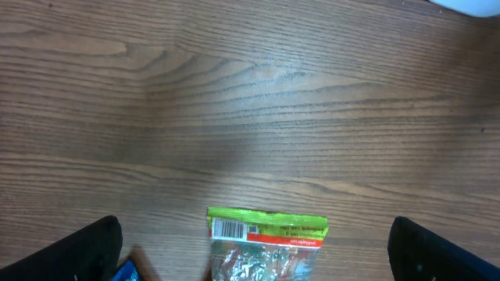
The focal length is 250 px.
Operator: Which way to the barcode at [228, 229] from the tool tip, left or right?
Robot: Left.
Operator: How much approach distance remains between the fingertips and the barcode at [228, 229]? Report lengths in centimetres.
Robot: 13.3cm.
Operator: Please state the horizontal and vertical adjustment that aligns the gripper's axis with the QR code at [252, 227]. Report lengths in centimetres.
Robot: Right by 0.2cm / down by 13.7cm.
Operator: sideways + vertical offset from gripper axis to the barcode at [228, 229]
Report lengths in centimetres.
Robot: Left by 2.4cm / down by 13.4cm.
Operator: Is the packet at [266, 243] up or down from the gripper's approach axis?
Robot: Down.
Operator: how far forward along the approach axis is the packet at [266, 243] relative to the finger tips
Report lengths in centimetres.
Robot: 12.6cm.
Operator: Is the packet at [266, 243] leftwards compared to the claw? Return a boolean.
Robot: False
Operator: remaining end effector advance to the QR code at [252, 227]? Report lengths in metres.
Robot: 0.140m.
